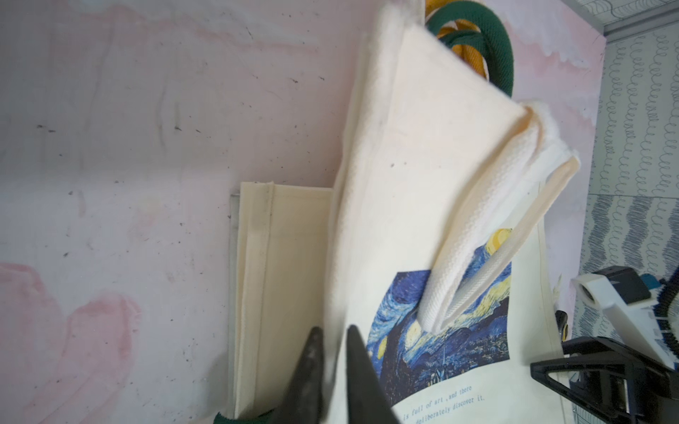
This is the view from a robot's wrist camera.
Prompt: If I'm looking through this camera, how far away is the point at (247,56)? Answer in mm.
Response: 155 millimetres.

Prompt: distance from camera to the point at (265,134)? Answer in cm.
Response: 16.6 centimetres.

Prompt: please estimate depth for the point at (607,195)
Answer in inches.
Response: 22.2 inches.

